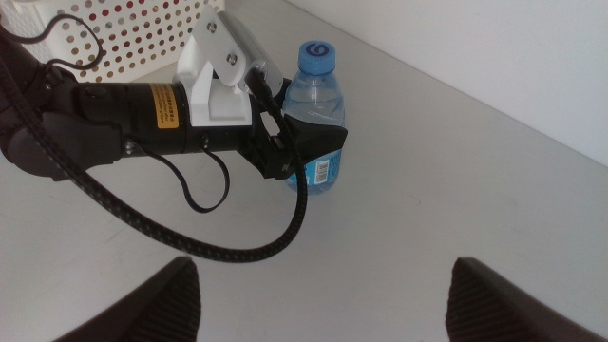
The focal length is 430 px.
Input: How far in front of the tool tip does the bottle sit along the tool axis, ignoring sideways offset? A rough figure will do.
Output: 0.28 m
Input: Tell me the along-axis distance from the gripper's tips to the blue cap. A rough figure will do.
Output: 0.28 m
